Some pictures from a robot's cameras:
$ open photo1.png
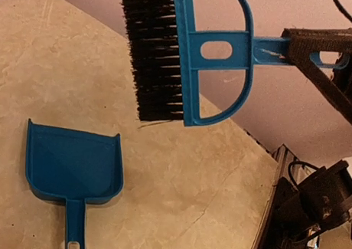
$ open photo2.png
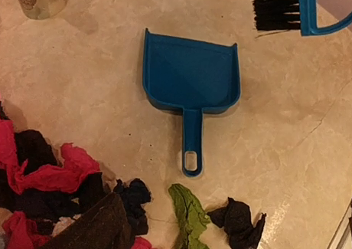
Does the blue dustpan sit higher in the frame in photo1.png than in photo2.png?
No.
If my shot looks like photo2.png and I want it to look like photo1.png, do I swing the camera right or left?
Right.
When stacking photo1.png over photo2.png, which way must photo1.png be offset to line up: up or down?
Up.
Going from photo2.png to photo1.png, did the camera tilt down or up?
Up.
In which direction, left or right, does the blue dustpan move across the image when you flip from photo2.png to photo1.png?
Left.
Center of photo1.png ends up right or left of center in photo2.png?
Right.
